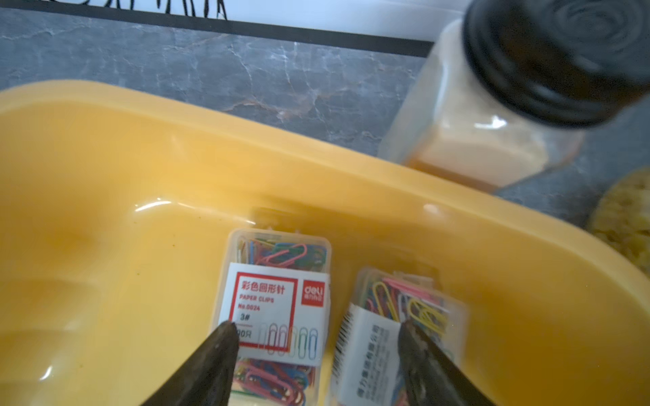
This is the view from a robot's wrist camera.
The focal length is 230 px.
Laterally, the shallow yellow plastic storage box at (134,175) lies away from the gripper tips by 4 in left.
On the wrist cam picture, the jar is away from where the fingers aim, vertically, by 4 in up.
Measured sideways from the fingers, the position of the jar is 2 in right.
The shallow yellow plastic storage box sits 4 in from the camera.
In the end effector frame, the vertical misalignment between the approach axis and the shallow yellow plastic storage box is 2 in up.
